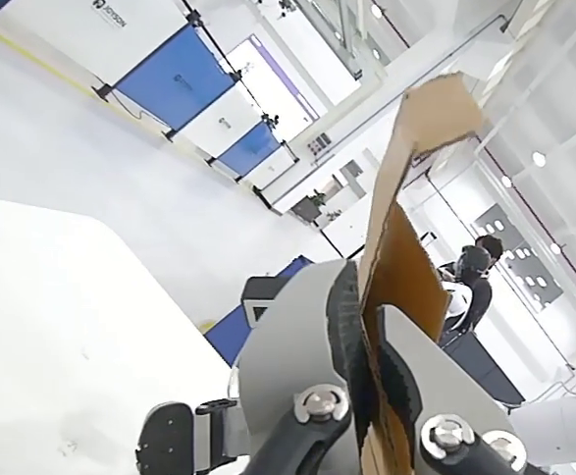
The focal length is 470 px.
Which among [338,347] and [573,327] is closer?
[338,347]

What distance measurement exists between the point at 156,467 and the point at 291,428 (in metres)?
0.291

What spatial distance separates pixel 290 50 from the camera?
7431 millimetres

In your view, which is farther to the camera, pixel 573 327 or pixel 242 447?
pixel 573 327

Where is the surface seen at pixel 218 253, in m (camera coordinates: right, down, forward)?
(-0.581, 0.146, 4.274)

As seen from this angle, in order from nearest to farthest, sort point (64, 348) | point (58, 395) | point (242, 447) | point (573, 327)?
point (242, 447) → point (58, 395) → point (64, 348) → point (573, 327)

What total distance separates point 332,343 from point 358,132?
6.669 metres

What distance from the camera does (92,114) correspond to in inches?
162.35

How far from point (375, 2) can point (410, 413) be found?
334.06 inches

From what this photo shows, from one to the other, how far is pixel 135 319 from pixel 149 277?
154 mm

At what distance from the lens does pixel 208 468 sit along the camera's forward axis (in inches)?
13.82

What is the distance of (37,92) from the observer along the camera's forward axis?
3.484m

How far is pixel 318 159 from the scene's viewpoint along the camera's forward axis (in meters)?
6.943

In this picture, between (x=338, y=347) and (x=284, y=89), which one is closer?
(x=338, y=347)

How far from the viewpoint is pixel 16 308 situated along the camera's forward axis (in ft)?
1.763

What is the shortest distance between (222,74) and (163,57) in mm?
742

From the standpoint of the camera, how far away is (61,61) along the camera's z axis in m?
4.163

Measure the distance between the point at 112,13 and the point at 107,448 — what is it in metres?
4.191

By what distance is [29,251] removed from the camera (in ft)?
2.102

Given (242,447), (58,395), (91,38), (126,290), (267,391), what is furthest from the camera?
(91,38)

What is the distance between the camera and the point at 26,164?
2645 millimetres

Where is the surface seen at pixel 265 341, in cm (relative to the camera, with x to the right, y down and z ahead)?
(-0.5, 2.3, 10.7)

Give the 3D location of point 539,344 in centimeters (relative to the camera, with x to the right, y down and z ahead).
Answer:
(408.5, 171.7, 697.9)
